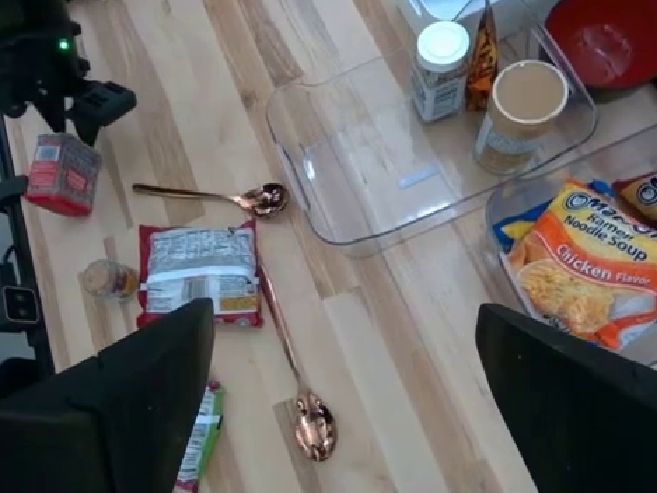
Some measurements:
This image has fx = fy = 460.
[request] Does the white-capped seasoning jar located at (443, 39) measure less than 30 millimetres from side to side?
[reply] no
